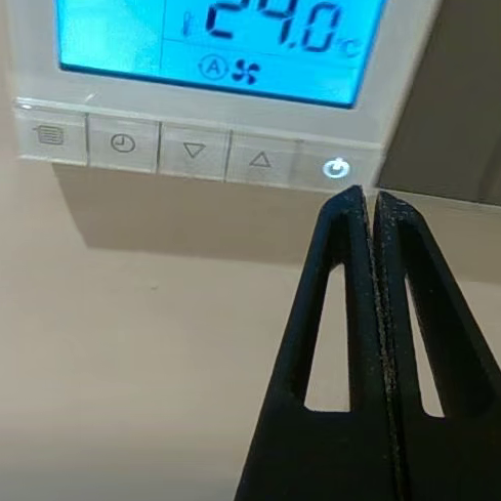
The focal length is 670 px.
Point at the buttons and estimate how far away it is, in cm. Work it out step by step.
Position in the image: (195, 150)
Edge pixels: (160, 148), (227, 155)
Apparent size = sqrt((227 - 160)**2 + (155 - 148)**2) = 67 px
Physical size ~ 1.6 cm
Distance = focal length * physical size / apparent size = 670 * 1.6 / 67 = 16.0 cm
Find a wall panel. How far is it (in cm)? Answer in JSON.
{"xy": [260, 6], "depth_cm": 13.5}
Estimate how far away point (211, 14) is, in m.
0.135
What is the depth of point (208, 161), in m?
0.158
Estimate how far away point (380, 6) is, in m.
0.136
